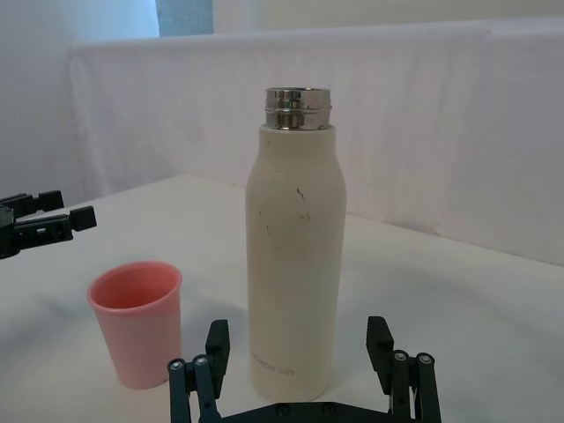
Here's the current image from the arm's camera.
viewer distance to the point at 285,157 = 21.0 cm.
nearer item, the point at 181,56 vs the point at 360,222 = The point at 360,222.
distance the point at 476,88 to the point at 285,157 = 36.3 cm.
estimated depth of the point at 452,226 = 52.3 cm.
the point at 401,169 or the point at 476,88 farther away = The point at 401,169.
